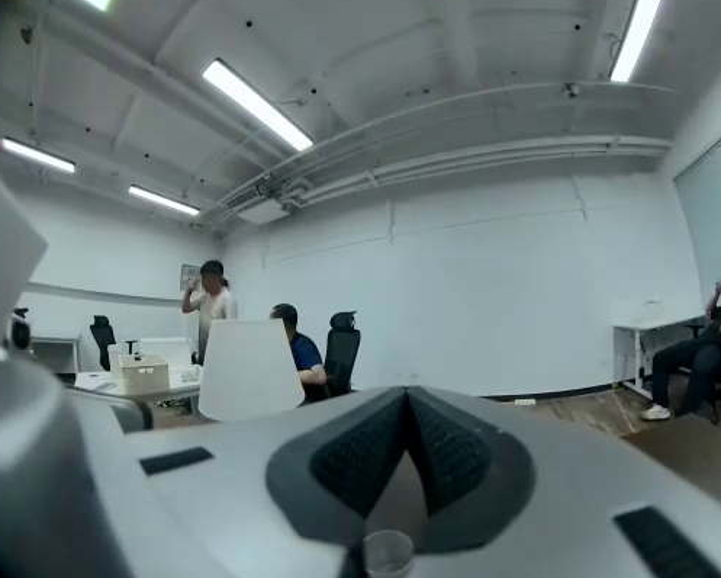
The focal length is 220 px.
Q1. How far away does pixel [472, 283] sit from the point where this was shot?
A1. 7.5 feet.

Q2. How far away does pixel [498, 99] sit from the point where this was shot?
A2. 5.8 feet.

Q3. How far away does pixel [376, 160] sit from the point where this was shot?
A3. 9.5 feet.

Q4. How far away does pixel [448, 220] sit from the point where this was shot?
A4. 8.2 feet.

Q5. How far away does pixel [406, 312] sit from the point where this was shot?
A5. 8.7 feet.

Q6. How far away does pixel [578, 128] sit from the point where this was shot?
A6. 4.8 feet.

